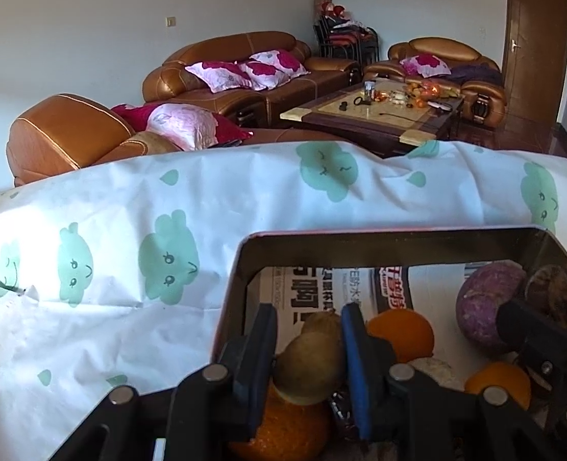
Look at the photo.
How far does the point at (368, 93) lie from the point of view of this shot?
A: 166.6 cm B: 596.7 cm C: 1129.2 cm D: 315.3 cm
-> A
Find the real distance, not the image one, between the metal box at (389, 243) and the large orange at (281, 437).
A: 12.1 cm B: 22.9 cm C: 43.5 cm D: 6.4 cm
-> A
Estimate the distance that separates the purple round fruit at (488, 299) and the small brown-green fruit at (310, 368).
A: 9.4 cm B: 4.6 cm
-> A
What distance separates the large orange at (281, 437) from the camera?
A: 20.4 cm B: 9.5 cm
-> B
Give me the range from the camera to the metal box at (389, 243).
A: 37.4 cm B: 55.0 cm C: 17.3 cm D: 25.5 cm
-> C
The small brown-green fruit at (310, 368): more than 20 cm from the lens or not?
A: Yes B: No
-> B
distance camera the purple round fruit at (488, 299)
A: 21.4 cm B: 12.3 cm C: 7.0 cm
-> B
